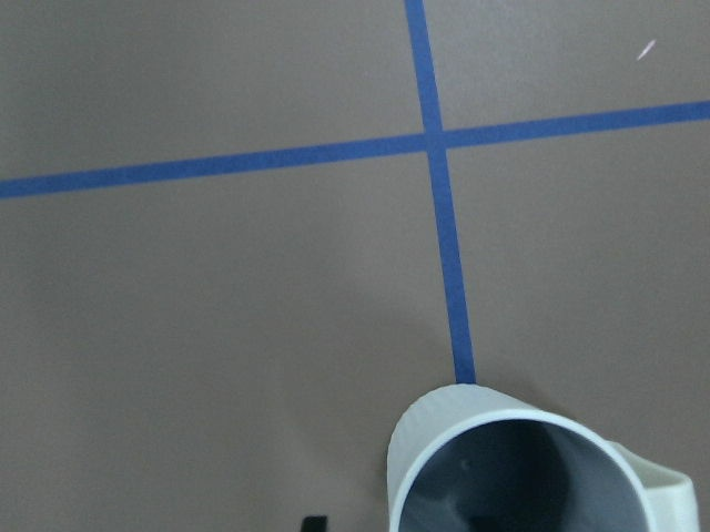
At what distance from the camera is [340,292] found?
0.262 meters

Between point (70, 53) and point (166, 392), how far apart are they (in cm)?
19.0

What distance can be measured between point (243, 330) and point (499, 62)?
7.69 inches

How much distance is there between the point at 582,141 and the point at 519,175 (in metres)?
0.038

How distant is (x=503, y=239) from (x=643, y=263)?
0.237 ft

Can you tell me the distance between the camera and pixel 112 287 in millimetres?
264

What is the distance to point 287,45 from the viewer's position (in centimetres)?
27.6

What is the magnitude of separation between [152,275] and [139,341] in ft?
0.113

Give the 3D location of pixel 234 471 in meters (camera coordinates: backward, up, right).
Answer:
(-0.253, -0.102, -0.060)

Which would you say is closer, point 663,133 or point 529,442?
point 529,442

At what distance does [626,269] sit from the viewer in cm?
26.1

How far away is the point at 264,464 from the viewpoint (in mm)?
253

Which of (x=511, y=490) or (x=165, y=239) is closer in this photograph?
(x=511, y=490)

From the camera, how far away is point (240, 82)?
27.5 cm

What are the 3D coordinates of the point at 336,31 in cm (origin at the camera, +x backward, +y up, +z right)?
(-27.7, 12.6, -1.1)

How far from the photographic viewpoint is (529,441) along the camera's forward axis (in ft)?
0.798

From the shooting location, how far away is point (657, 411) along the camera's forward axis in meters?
0.253

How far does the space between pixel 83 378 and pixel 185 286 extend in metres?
0.068

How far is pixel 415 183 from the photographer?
0.877ft

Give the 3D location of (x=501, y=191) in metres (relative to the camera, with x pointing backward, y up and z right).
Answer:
(-0.266, 0.038, 0.076)

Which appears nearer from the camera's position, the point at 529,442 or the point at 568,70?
the point at 529,442
